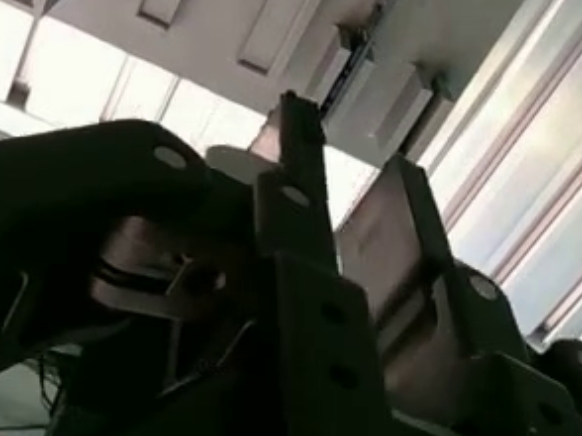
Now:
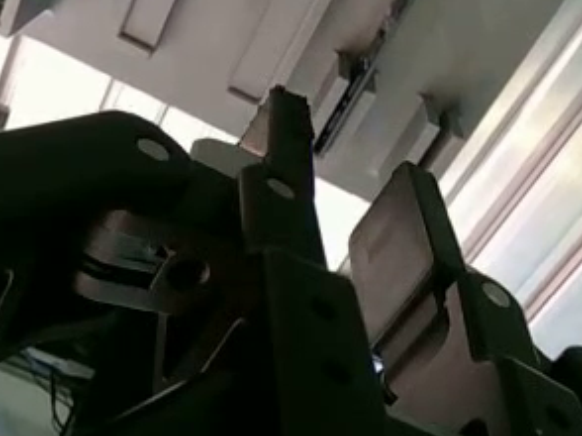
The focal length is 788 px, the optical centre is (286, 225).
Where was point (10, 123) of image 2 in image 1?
[30, 103]
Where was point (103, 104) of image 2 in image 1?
[118, 80]
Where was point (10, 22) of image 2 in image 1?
[42, 5]
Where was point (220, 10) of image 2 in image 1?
out of view
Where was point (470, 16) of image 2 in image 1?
out of view
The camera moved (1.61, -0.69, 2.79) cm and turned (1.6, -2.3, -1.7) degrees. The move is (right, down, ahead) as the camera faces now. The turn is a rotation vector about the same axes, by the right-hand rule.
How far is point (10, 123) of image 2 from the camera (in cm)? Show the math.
Match in image 1: (30, 103)
Lens distortion: small
Without the rotation = (30, 103) rotated by (-1.6, 2.3, 1.7) degrees = (69, 120)
Parallax in x = 69 - 10 = 59 px
Pixels from centre = 69 - 286 = -217 px
Depth = (focal length * move right - pixels from centre * move ahead) / parallax = (788 * 1.61 - (-217) * 2.79) / 59 = (1268.68 - (-605.43)) / 59 = 1874.11 / 59 = 31.8 cm
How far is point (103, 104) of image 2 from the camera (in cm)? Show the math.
Match in image 1: (118, 80)
Lens distortion: small
Without the rotation = (118, 80) rotated by (-1.6, 2.3, 1.7) degrees = (156, 99)
Parallax in x = 156 - 103 = 53 px
Pixels from centre = 156 - 286 = -130 px
Depth = (focal length * move right - pixels from centre * move ahead) / parallax = (788 * 1.61 - (-130) * 2.79) / 53 = (1268.68 - (-362.7)) / 53 = 1631.38 / 53 = 30.8 cm
